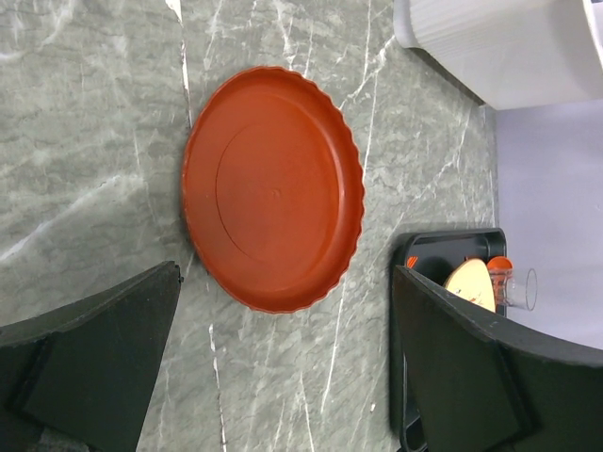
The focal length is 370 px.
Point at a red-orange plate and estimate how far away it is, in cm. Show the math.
Pixel: (271, 185)
Edge pixels: (272, 67), (272, 312)
Size in the image = 312 - 67 = 245 px
Physical size ≈ 17.1 cm
Distance from the camera = focal length * physical size / size in the image = 370 * 17.1 / 245 = 25.8 cm
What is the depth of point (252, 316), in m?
0.27
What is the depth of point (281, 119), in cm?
28.1
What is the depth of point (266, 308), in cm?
25.1
